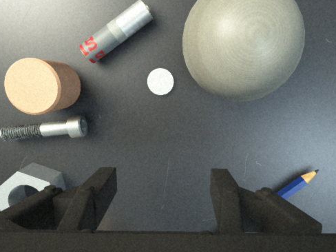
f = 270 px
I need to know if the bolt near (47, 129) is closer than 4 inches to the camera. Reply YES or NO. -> NO
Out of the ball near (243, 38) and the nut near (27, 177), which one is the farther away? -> the nut
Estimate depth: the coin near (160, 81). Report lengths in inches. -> approx. 7.6 inches
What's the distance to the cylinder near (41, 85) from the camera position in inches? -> approx. 6.4 inches
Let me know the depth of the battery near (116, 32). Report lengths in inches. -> approx. 6.9 inches
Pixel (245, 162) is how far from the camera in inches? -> approx. 7.9 inches
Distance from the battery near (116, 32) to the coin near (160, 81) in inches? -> approx. 1.7 inches
